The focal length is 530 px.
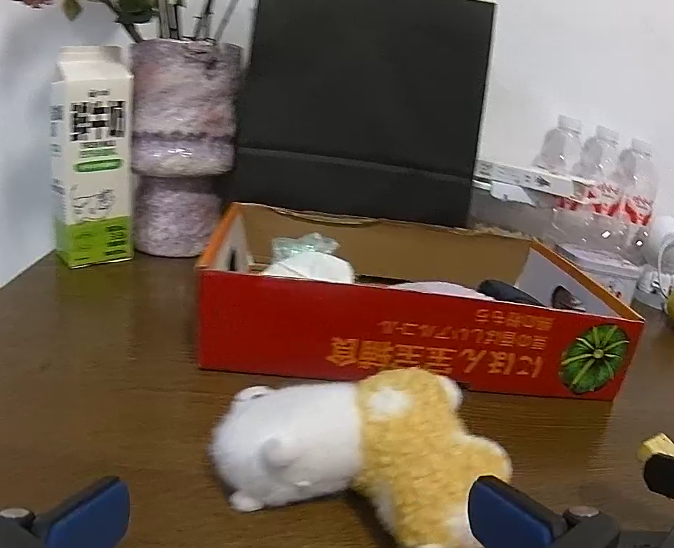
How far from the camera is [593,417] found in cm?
35.4

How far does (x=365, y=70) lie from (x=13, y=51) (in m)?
0.476

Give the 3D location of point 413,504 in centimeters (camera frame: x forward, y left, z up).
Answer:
(19.7, -3.2, -9.1)

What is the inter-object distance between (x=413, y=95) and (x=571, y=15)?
0.308 m

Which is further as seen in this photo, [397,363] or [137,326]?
[137,326]

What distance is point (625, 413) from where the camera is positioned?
365 millimetres

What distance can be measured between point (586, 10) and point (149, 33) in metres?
0.581

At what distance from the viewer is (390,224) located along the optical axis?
21.85 inches

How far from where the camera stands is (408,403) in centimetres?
23.5

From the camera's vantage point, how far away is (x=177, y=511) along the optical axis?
22.0 cm

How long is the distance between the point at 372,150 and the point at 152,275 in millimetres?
263

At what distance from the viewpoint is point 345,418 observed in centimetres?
23.3

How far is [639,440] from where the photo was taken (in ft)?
1.087

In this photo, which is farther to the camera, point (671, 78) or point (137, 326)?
point (671, 78)

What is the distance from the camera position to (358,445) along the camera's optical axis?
22.8 centimetres

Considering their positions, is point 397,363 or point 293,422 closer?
point 293,422

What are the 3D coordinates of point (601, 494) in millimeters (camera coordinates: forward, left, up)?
(267, -159, -124)
